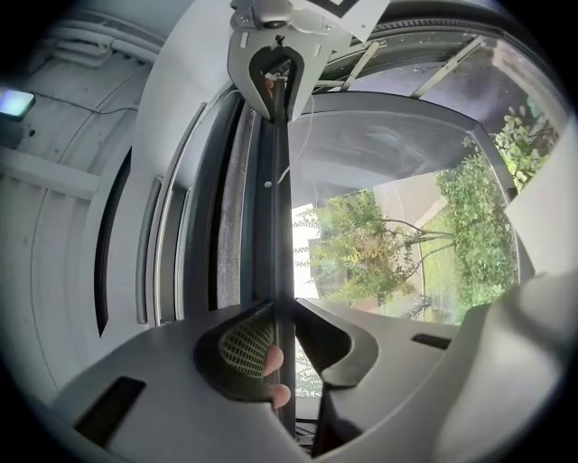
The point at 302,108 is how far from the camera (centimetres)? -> 12.8 centimetres
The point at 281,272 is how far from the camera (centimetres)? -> 10.7 centimetres
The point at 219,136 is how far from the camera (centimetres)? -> 19.2 centimetres
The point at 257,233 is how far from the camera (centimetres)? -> 11.7 centimetres
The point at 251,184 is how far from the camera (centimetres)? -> 12.8 centimetres
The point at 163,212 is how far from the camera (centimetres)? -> 20.2 centimetres
